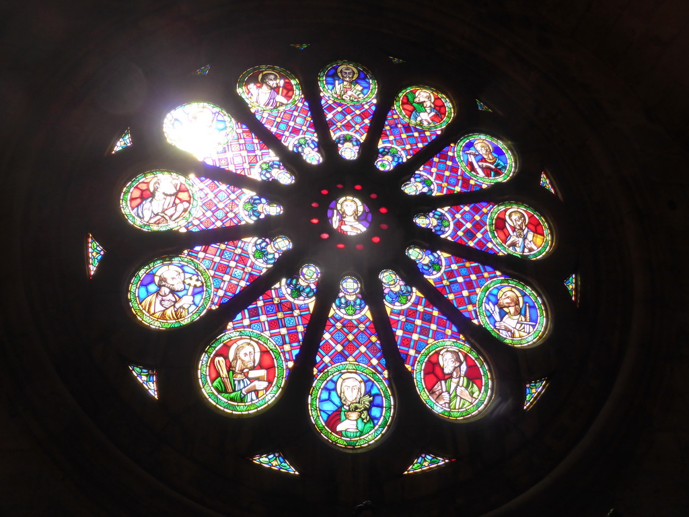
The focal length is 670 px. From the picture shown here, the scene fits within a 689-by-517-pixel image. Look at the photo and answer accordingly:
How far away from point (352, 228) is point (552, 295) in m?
2.29

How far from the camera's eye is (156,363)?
611 centimetres

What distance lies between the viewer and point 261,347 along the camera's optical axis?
6.52 metres

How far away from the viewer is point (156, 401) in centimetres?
596

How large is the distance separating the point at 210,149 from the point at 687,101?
5.62m

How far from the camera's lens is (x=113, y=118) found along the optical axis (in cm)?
712

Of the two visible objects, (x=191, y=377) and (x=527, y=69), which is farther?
(x=527, y=69)

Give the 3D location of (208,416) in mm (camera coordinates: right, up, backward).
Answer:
(-1229, -1423, -6004)

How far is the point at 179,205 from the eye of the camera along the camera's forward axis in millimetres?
7113

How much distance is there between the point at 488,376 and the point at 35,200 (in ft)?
15.6

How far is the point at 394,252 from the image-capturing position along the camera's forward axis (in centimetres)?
727

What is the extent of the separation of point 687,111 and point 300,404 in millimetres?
5717

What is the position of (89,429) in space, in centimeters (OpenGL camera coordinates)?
(-211, -141, -552)

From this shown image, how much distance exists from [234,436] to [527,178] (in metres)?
4.49

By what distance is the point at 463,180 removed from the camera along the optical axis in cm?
796

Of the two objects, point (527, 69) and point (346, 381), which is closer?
point (346, 381)

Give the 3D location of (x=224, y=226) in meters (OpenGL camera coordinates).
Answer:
(-1.28, 0.34, -7.09)

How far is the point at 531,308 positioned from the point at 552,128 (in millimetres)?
2396

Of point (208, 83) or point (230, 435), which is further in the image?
point (208, 83)

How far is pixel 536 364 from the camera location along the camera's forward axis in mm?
6746

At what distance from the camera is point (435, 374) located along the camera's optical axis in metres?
6.64
